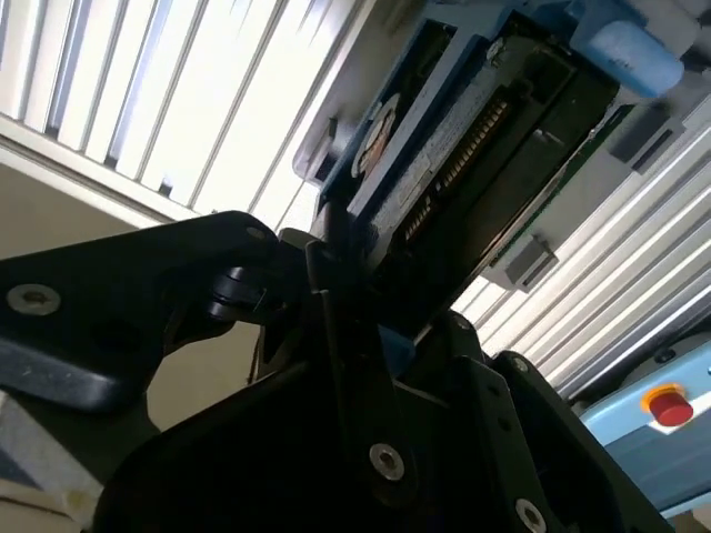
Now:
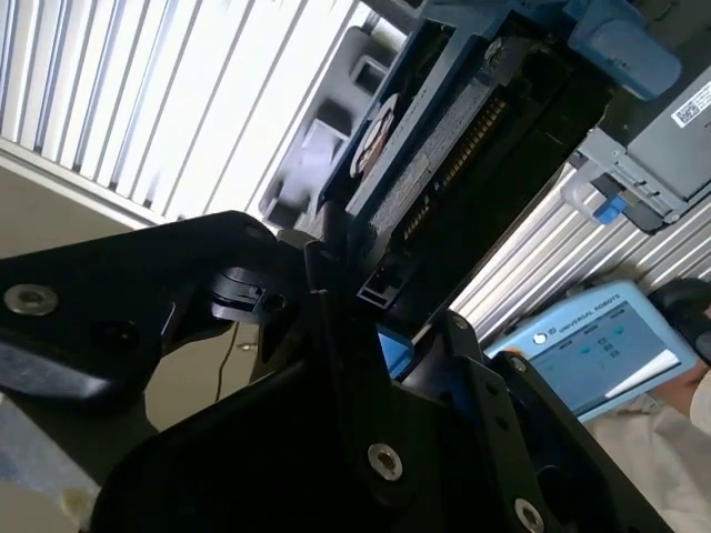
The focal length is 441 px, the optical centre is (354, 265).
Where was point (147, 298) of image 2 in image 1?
on the gripper
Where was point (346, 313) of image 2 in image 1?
on the gripper
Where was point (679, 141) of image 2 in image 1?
out of view
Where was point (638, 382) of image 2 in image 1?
out of view
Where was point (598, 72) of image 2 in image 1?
on the gripper
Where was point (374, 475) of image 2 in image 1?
on the gripper
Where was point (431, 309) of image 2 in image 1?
on the gripper
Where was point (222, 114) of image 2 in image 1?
out of view
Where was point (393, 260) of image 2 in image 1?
moved
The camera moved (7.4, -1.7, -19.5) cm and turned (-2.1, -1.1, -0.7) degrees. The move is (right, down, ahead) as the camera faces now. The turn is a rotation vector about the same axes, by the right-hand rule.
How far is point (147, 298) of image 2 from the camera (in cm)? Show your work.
Match in image 1: it moves with the camera, so can't triangulate
Estimated depth: about 7.6 cm
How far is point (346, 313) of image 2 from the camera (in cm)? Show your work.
Match in image 1: it moves with the camera, so can't triangulate
Estimated depth: about 9.3 cm
